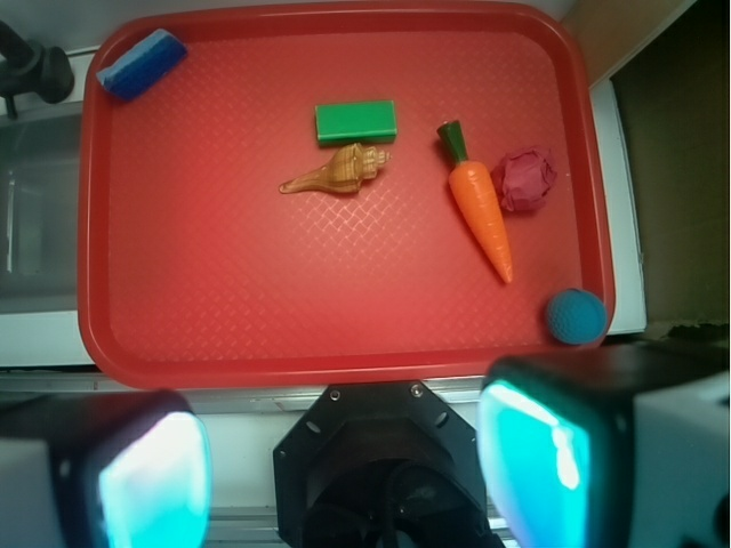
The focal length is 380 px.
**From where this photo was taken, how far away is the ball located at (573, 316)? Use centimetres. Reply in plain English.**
The camera is 29.2 cm from the ball located at (573, 316).

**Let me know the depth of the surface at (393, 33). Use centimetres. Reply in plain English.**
I'd say 33.4 cm.

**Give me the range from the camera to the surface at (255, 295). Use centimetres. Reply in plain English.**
That's 31.4 cm.

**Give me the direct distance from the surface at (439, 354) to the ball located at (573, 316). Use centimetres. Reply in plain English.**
I get 11.1 cm.

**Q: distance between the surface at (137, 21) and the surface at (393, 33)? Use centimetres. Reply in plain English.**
Around 23.0 cm.

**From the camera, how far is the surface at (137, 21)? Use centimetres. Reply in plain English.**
Its depth is about 31.2 cm.

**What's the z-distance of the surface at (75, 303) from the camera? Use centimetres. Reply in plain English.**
Roughly 32.0 cm.

